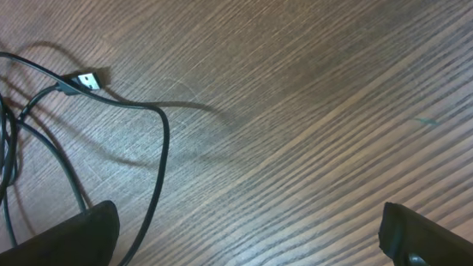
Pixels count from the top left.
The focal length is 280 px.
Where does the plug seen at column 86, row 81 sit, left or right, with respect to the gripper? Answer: left
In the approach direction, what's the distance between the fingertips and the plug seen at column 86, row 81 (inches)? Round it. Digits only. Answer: 4
